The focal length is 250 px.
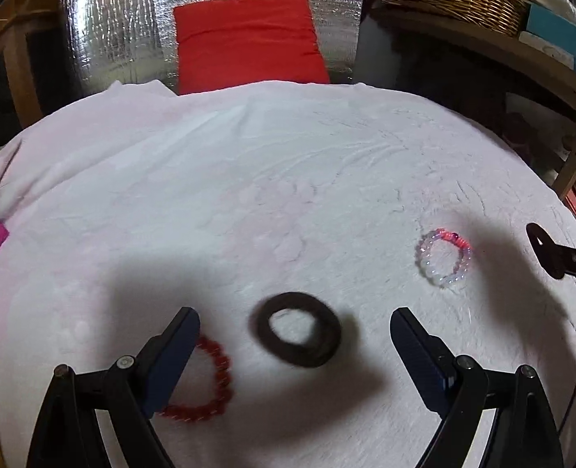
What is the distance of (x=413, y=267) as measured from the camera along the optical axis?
164mm

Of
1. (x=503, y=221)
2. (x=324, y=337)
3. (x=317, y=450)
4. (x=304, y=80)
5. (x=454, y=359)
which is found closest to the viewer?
(x=454, y=359)

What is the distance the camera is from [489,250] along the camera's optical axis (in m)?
0.176

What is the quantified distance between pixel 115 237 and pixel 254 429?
185mm

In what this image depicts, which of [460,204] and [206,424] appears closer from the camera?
[206,424]

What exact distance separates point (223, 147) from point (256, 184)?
8.9cm

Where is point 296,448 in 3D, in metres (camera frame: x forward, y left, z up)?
(0.093, -0.004, -0.108)

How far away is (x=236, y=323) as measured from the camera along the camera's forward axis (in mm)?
141

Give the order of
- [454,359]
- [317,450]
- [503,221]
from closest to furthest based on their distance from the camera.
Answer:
1. [454,359]
2. [317,450]
3. [503,221]

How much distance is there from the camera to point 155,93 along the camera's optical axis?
372 mm

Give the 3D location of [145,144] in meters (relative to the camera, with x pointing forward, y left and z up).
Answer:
(0.305, 0.205, 0.130)

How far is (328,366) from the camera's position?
4.85 inches

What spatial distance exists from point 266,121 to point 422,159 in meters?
0.213

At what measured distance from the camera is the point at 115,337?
12.9 centimetres

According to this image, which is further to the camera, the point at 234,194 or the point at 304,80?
the point at 304,80

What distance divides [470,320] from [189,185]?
26.0 centimetres

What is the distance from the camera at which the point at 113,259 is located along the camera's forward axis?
168mm

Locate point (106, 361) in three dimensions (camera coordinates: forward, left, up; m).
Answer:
(0.117, 0.120, -0.082)

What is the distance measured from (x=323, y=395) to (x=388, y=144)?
0.934ft

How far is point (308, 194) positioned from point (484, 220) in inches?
7.39

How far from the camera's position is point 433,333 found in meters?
0.130

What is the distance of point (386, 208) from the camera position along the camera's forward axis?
0.667ft

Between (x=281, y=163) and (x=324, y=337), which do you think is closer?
(x=324, y=337)
